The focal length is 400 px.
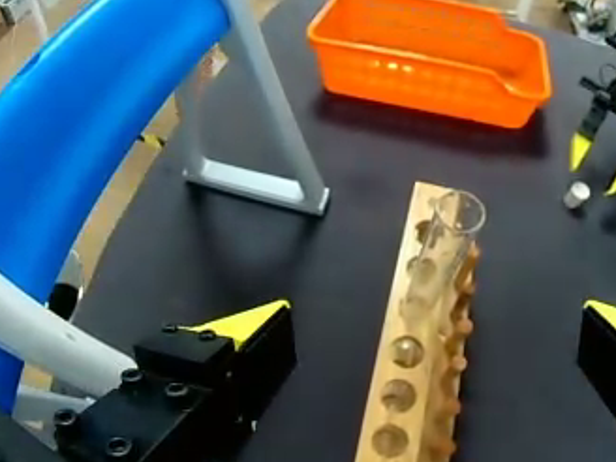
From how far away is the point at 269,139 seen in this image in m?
0.460

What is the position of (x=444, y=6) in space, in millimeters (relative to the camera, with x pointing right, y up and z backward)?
(170, 301, -451)

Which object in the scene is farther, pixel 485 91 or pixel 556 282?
pixel 485 91

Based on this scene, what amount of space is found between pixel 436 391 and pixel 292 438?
0.126 metres

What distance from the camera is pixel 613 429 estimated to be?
9.80 inches

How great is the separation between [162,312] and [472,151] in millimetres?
378

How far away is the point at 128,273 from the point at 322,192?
22.3cm

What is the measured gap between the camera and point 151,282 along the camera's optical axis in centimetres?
38.2

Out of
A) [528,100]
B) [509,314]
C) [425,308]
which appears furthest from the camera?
[528,100]

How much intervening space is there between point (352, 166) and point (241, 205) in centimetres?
12.7

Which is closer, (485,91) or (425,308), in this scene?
(425,308)

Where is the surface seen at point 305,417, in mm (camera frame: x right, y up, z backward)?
(-12, -153, -306)

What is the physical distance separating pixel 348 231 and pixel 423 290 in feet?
0.464

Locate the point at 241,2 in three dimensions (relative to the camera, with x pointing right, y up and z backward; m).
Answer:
(-0.053, 0.144, -0.231)

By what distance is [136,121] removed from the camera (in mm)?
189

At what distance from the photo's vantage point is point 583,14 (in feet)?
5.557

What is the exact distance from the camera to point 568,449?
0.252m

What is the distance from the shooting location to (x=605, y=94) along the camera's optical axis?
31.8cm

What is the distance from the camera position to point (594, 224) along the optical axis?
13.98 inches

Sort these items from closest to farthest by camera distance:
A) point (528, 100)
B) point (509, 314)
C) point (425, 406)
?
point (425, 406) → point (509, 314) → point (528, 100)

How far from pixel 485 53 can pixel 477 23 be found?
4.8 cm

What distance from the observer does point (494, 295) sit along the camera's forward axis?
0.337 metres
